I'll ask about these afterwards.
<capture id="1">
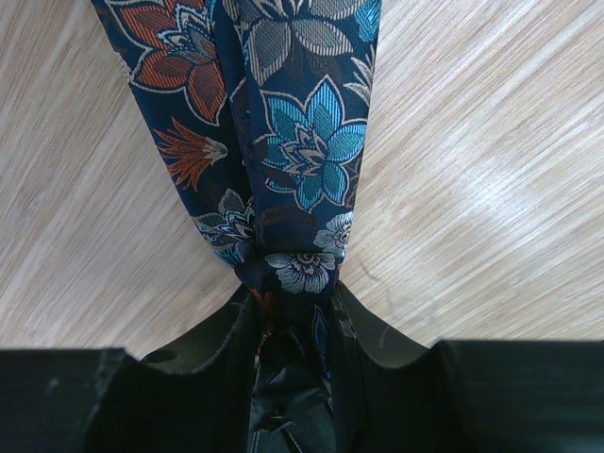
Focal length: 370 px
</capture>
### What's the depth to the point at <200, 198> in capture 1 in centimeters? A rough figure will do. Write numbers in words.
eleven centimetres

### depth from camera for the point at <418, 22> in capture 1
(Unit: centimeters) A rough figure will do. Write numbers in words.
ten centimetres

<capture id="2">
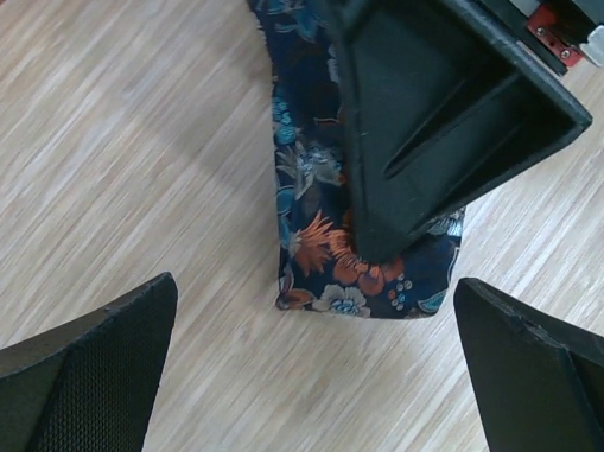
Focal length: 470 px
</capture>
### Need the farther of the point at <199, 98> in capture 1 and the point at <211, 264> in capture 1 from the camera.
the point at <211, 264> in capture 1

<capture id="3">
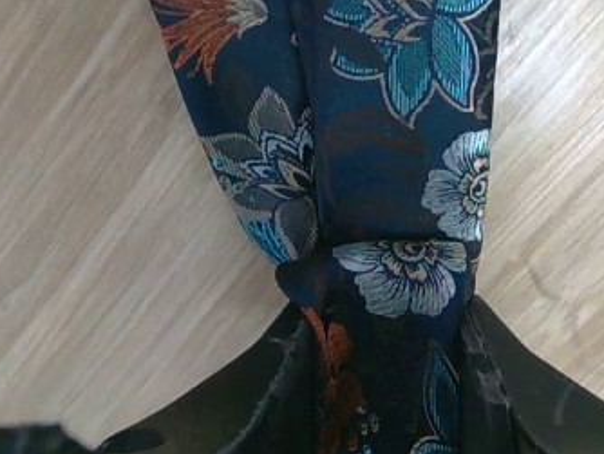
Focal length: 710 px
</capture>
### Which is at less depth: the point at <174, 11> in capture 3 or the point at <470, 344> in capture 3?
the point at <470, 344> in capture 3

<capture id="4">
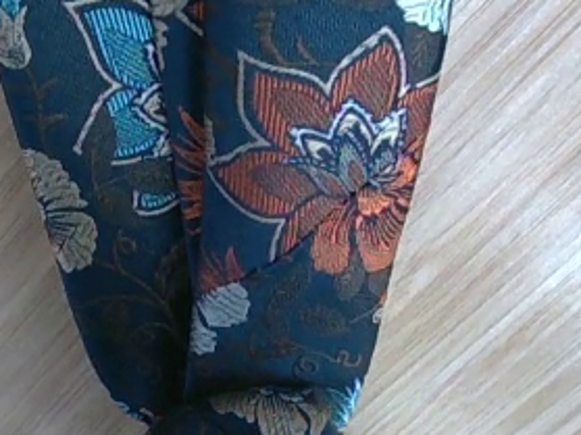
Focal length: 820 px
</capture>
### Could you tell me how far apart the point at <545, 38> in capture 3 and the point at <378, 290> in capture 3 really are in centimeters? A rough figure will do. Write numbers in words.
six centimetres

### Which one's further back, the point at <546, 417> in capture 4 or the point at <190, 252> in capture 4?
the point at <546, 417> in capture 4

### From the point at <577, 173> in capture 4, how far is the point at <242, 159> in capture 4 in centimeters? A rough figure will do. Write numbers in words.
six centimetres

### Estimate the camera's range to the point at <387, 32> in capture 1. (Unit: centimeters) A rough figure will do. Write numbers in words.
ten centimetres

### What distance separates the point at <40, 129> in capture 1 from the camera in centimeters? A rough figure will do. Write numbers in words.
ten centimetres

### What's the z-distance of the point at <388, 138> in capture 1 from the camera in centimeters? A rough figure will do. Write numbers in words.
twelve centimetres

